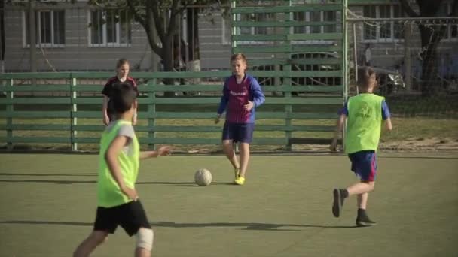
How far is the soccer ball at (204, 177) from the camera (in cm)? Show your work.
Edges: (194, 177), (212, 177)
True span: about 25.5 cm
Apparent span = 212 - 194 = 18 px
Focal length: about 920 px
Distance = focal length * true span / apparent span = 920 * 25.5 / 18 = 1303.3 cm
